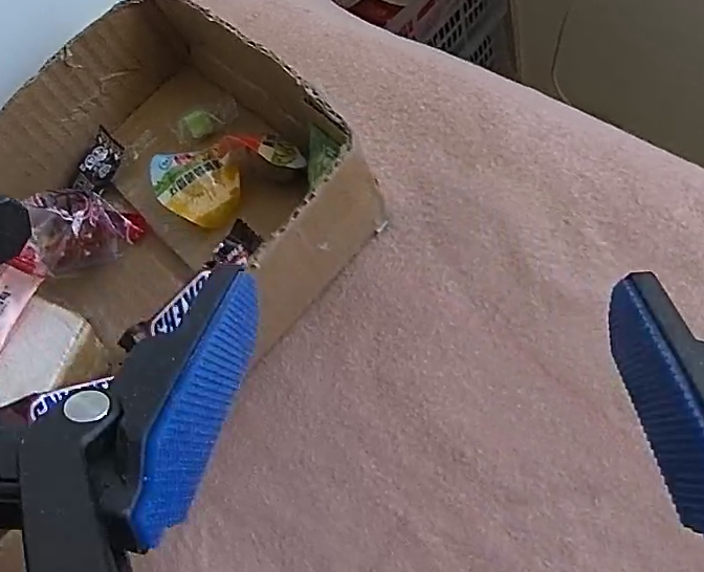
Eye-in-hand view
Q1. Is it more than 40 cm from the camera to the point at (x=329, y=273)?
A1. nope

Q2. Is it more than 50 cm from the camera to the point at (x=269, y=566)?
A2. nope

Q3. Is it more than 44 cm from the camera to the point at (x=532, y=185)?
A3. nope

Q4. Is it more than 30 cm from the camera to the point at (x=610, y=278)?
A4. nope

Q5. Is it more than 43 cm from the camera to the point at (x=549, y=227)?
A5. nope

Q6. Is it more than 40 cm from the camera to the point at (x=598, y=361)?
A6. nope

